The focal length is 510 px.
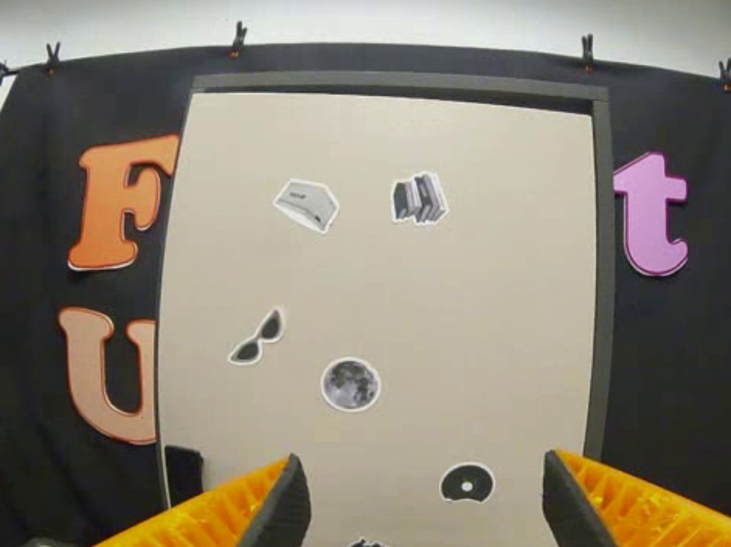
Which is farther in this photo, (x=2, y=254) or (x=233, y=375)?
(x=2, y=254)

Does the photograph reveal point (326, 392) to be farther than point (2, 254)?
No

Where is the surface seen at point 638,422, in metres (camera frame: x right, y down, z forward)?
(0.457, 0.301, 0.746)

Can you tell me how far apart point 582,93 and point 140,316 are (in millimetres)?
810

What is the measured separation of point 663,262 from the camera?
0.775 meters

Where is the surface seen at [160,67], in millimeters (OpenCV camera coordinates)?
(-433, -472, 904)

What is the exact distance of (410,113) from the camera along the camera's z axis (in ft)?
1.030

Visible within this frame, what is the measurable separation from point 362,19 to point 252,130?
1.064 meters

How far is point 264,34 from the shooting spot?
116.2 centimetres

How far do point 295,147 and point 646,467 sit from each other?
83.3 cm

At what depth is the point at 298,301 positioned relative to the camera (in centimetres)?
30.9

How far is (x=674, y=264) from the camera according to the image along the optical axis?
2.534 ft

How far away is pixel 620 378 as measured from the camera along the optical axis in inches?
29.89

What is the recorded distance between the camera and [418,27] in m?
1.160

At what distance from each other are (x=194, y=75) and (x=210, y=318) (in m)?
0.788

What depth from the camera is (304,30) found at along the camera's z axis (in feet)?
3.825

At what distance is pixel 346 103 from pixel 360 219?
0.301 feet

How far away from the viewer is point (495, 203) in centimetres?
30.3

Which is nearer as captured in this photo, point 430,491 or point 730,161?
point 430,491

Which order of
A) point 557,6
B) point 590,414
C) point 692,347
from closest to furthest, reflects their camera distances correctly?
point 590,414 < point 692,347 < point 557,6

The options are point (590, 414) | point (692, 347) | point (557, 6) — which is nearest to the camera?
point (590, 414)

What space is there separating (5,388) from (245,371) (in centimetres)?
92.7

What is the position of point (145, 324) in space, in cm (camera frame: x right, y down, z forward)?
(-39.5, 10.7, 84.6)
